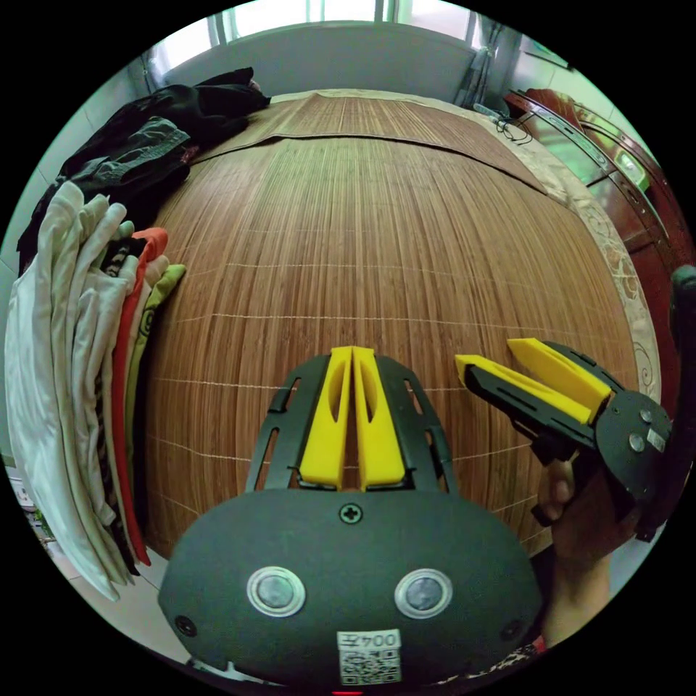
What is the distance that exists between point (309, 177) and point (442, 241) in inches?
11.92

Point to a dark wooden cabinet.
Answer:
[615, 165]

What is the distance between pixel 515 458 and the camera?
21.4 centimetres

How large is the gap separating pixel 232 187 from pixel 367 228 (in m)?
0.342

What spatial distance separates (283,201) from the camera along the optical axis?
1.013 ft

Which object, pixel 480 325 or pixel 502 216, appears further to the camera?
pixel 502 216

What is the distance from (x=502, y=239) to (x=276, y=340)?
0.458 m

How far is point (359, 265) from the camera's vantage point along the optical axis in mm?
278

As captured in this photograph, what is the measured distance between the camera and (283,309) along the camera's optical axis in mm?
258

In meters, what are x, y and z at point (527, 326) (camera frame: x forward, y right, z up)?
(0.262, 0.292, 0.045)

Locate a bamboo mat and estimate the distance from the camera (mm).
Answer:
(362, 239), 290 mm

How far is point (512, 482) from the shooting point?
205 mm

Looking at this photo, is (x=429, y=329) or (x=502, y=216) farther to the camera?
(x=502, y=216)

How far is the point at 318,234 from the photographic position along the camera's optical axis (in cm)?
29.0

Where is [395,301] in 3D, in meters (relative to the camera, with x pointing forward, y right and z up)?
(0.265, 0.060, 0.070)

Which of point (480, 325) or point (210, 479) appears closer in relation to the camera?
point (210, 479)

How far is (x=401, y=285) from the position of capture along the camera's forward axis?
0.890 ft

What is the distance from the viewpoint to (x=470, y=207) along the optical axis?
1.061ft

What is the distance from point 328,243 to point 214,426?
303 mm
